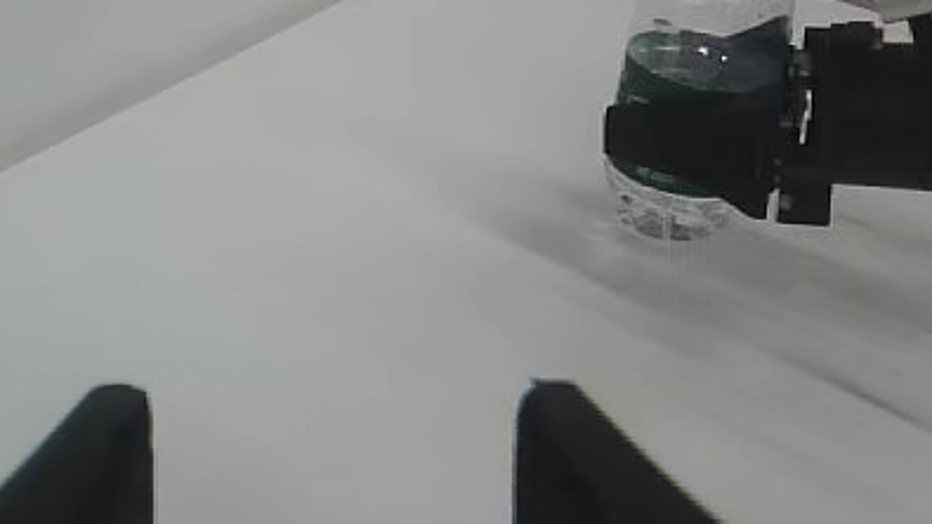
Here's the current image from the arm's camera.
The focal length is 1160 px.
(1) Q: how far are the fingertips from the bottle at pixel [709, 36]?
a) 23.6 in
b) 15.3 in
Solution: b
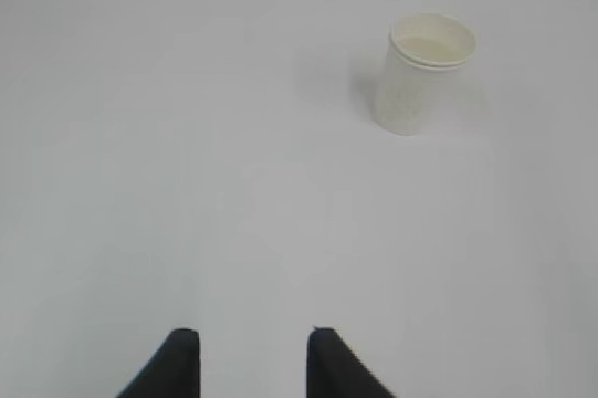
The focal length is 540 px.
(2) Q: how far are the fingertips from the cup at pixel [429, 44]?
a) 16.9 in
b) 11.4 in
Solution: a
